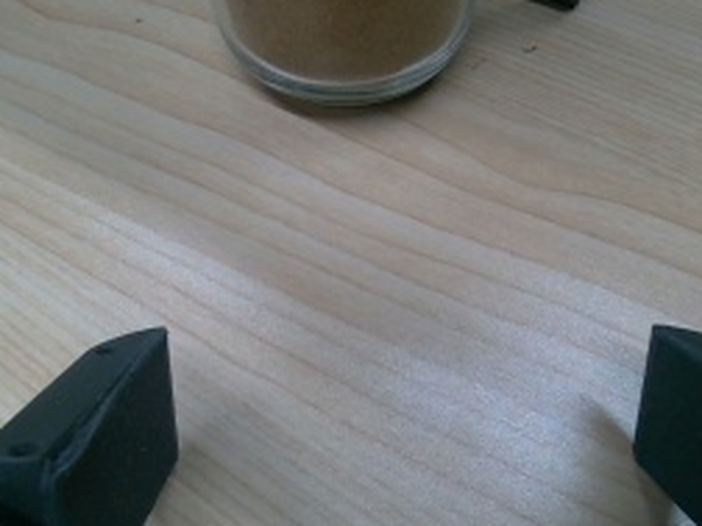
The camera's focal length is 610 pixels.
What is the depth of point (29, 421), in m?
0.064
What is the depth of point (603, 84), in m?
0.153
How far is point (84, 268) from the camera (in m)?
0.127
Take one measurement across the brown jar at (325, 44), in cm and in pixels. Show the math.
Real size ≈ 5.6 cm
Opposite edges: (227, 44), (461, 44)
Size in the image = 461 − 227 = 234 px
